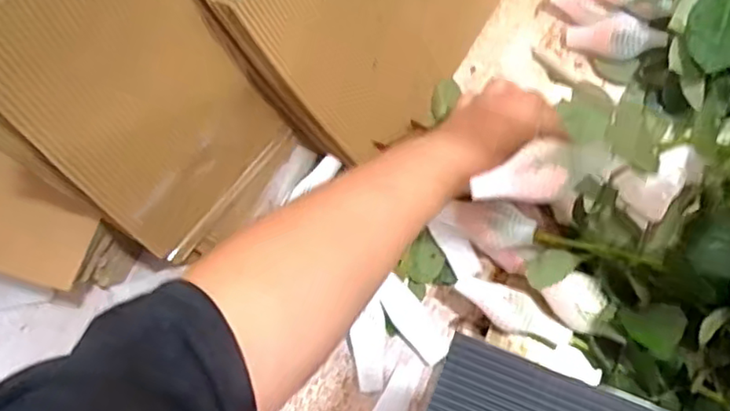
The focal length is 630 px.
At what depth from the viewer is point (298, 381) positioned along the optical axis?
1.038ft

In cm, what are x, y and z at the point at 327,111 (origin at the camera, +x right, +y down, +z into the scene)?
(-2.7, -6.9, 46.2)

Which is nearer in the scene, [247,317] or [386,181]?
[247,317]

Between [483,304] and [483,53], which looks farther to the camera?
[483,53]

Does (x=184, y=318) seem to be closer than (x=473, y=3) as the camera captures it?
Yes

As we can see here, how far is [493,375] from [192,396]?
127mm

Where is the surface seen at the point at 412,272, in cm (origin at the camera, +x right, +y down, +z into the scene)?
(3.8, 5.3, 49.4)

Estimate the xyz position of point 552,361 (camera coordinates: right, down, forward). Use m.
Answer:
(0.137, 0.114, 0.450)

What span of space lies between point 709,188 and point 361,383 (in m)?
0.279

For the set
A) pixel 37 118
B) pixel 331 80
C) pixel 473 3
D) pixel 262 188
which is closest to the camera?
pixel 37 118

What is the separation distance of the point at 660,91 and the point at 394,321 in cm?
29.8

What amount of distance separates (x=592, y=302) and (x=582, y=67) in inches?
9.22

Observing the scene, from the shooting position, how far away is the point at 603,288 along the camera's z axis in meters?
0.418

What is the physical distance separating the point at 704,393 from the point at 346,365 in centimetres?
25.0

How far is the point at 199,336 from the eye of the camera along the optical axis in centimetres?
26.9

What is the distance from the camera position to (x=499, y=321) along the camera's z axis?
43.8 centimetres

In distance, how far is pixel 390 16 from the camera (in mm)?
484

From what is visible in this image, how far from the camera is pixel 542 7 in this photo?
1.864 ft

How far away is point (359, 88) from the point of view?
480mm

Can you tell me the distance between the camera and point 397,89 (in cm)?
51.2

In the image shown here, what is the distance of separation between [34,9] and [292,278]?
0.553 ft

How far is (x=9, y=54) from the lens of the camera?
0.293 m

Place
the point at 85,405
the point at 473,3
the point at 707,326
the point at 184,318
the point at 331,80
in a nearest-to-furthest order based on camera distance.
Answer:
the point at 85,405 < the point at 184,318 < the point at 707,326 < the point at 331,80 < the point at 473,3
